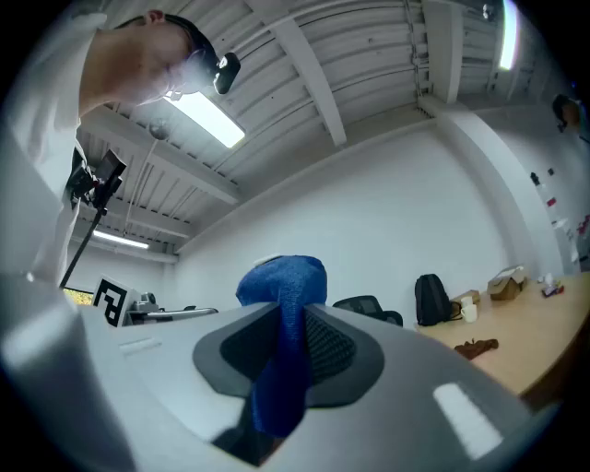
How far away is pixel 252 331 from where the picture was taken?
6.8 centimetres

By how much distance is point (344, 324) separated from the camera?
0.06 m

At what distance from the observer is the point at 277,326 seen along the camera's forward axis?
0.10 m

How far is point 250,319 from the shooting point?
0.07 meters

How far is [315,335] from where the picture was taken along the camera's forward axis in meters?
0.08

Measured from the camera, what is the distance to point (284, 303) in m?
0.10

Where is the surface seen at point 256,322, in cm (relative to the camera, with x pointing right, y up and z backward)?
(-2.3, -5.2, -7.2)

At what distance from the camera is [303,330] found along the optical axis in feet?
0.31

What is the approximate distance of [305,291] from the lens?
104 millimetres

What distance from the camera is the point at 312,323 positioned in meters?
0.09

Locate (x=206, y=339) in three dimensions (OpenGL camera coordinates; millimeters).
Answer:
(-39, -46, -46)
